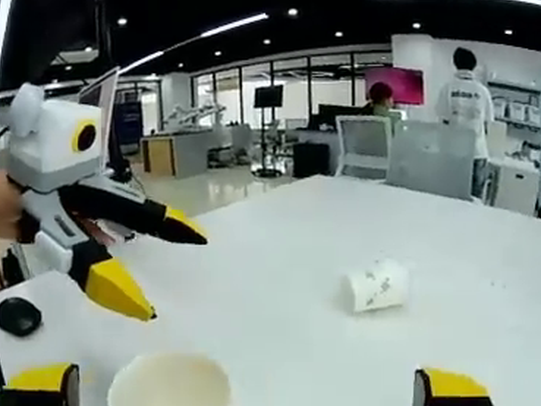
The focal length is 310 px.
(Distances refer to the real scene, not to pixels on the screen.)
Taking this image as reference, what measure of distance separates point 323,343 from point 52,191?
0.328 metres

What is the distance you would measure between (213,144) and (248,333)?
521.9 centimetres

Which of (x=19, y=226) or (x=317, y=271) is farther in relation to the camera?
(x=317, y=271)

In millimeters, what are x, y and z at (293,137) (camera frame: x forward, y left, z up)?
(5154, -405, 1117)

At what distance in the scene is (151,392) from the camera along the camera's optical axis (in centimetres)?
16.1

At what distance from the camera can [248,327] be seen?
371mm

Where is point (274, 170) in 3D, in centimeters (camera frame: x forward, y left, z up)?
(508.7, -7.5, 53.0)

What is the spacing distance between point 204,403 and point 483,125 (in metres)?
2.463

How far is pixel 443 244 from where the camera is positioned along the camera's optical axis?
602 mm

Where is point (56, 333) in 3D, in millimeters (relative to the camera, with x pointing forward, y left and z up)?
(325, 295, -178)

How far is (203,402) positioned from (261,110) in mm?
5154

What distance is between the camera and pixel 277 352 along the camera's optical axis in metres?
0.326

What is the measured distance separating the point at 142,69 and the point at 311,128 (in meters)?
3.706

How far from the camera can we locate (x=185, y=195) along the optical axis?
12.799 ft

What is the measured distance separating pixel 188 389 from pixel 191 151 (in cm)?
514.2

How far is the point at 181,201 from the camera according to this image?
3620 mm

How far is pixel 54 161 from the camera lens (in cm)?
18.8

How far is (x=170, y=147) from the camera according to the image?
4.833 m

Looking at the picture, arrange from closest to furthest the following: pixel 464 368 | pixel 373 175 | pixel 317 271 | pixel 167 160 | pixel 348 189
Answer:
pixel 464 368 < pixel 317 271 < pixel 348 189 < pixel 373 175 < pixel 167 160

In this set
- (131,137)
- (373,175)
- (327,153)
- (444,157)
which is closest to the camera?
(444,157)

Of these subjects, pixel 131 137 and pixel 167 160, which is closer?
pixel 167 160

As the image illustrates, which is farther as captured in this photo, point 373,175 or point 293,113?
point 293,113

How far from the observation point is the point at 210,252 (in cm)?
58.9
